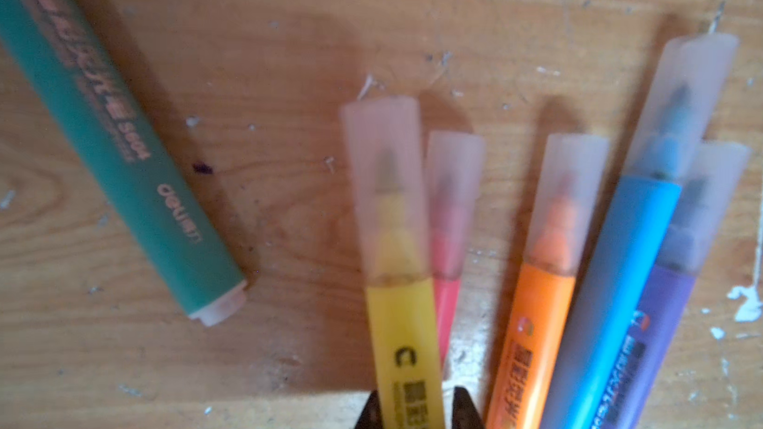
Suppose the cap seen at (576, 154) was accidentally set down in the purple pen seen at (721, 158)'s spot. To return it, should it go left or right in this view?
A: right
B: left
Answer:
B
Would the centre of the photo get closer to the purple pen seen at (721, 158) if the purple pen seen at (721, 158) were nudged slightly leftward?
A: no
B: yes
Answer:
B
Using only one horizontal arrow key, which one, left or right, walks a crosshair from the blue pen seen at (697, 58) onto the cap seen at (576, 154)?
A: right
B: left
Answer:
B
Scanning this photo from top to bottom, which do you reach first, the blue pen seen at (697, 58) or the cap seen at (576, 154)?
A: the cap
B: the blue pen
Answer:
B
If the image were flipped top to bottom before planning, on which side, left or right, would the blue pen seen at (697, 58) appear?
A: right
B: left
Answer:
A
